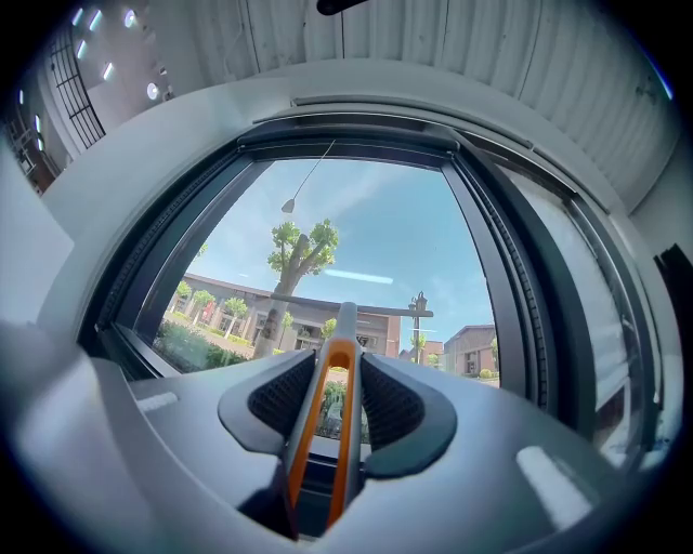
larger camera distance the spot at (480, 255) or the spot at (382, 364) ... The spot at (480, 255).
the spot at (468, 262) z distance from camera ... 29 cm.
viewer distance to the spot at (285, 374) ... 7 cm.
the spot at (463, 177) z distance from camera ... 36 cm.
